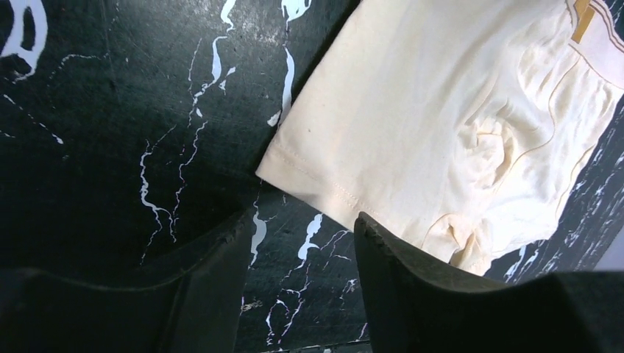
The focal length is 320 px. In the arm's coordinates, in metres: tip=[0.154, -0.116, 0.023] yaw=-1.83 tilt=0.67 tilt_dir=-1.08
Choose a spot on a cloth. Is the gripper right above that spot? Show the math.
Cloth: at (441, 130)
Spot straight below the gripper: (287, 204)
Offset right in the picture ≈ 0.108 m
Offset up in the picture ≈ 0.023 m
Picture right, in the arm's axes = (cos(yaw), sin(yaw)) = (cos(-1.83), sin(-1.83)) = (-0.256, -0.967)
Picture up, in the arm's axes = (-sin(yaw), cos(yaw)) = (0.967, -0.256)
Move = offset right × picture right + offset up × picture up = 0.108 × (-0.256, -0.967) + 0.023 × (0.967, -0.256) = (-0.005, -0.110) m
New position = tip + move = (0.154, -0.116) + (-0.005, -0.110) = (0.149, -0.226) m
Length of the move = √((-0.005)² + (-0.110)²) = 0.110 m
Lined up (within 0.02 m)? 0.110 ≥ 0.02, so no
